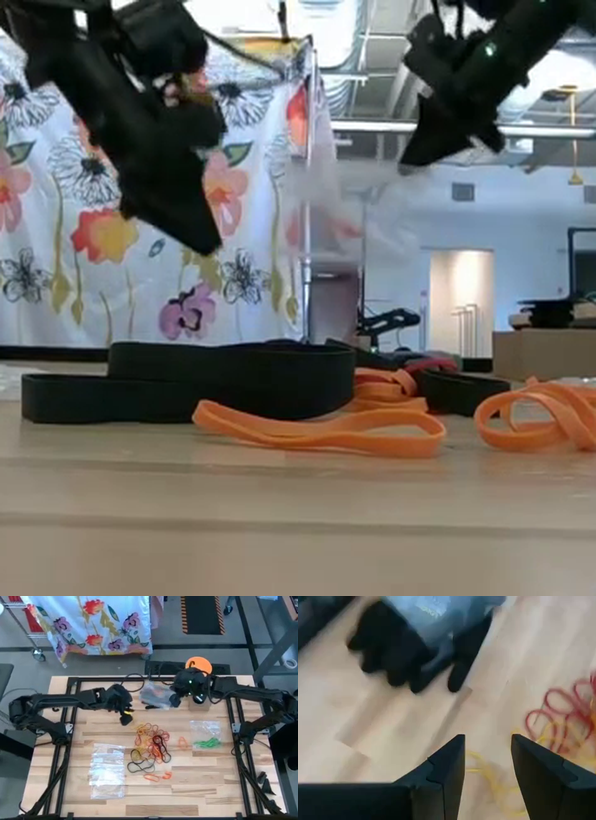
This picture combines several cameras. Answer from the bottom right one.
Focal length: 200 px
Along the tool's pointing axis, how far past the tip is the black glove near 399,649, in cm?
About 12.7cm, forward only.

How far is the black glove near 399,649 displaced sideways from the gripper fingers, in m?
Estimate: 0.088m left.

